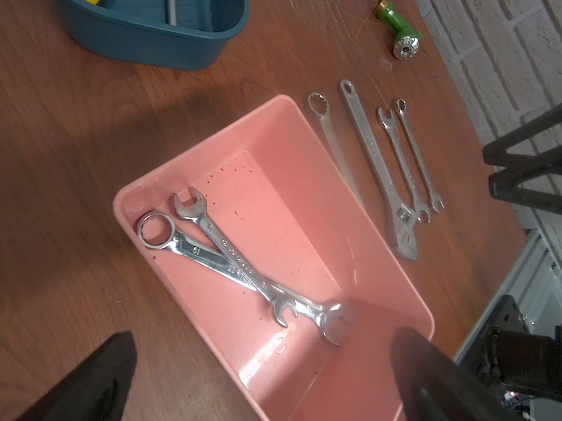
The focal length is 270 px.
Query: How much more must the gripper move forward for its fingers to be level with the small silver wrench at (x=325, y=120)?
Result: 28.5 centimeters
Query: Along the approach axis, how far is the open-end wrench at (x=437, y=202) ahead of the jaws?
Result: 29.9 centimeters
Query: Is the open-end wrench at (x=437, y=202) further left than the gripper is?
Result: no
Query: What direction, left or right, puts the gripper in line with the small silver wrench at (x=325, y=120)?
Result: right
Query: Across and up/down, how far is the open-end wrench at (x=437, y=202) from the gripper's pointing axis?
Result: right 26.1 centimeters, then down 13.4 centimeters
